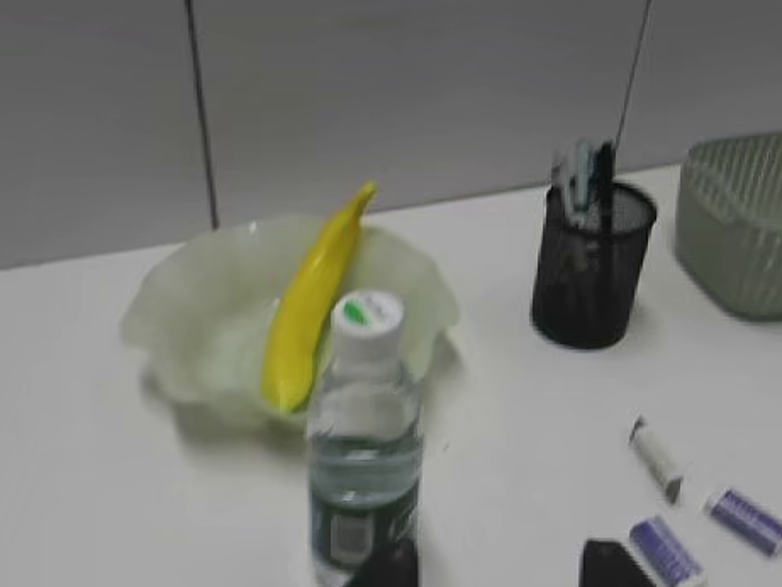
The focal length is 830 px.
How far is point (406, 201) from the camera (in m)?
0.77
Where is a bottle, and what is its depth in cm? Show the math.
Pixel: (367, 448)
Endpoints: (307, 445), (421, 445)
Size in pixels = 421 - 307 = 114 px
Actual size: about 5.4 cm
Distance from the camera = focal length * actual size / size in pixels = 830 * 5.4 / 114 = 39.3 cm
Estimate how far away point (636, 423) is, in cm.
54.1
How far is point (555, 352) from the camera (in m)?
0.60
